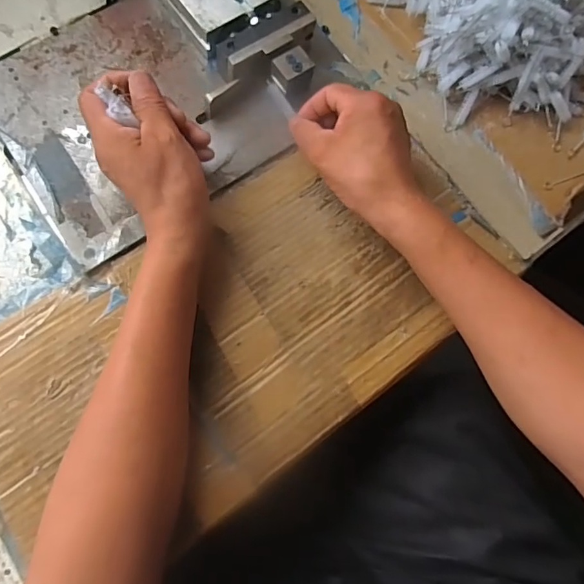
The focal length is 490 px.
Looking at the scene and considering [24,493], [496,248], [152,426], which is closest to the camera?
[152,426]

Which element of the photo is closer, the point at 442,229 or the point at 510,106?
the point at 442,229

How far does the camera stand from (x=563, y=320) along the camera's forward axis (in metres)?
0.346

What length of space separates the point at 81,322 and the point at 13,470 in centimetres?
11.4

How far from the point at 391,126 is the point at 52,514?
0.342 meters

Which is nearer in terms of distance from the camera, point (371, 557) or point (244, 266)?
point (244, 266)

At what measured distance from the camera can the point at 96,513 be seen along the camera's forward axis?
0.995 feet

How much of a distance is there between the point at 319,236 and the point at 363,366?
11.4cm

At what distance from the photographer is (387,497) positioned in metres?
0.485

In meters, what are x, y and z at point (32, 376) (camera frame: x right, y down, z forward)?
(-0.204, 0.063, 0.379)

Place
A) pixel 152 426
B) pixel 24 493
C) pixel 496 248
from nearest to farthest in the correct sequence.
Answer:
pixel 152 426
pixel 24 493
pixel 496 248

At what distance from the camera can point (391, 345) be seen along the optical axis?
0.425 meters

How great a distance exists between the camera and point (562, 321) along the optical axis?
0.346 m

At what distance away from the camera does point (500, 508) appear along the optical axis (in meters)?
0.470

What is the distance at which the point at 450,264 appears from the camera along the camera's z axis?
354 millimetres

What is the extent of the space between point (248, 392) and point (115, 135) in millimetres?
222

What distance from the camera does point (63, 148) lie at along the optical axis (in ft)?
1.329

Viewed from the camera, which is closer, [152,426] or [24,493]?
[152,426]

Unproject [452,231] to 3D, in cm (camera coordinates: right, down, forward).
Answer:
(11.5, -4.7, 36.1)

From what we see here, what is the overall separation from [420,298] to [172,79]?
0.305m

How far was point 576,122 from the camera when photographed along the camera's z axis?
0.485m

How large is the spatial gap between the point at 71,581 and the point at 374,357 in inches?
10.01

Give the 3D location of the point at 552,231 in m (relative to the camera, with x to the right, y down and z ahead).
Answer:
(0.233, -0.059, 0.458)
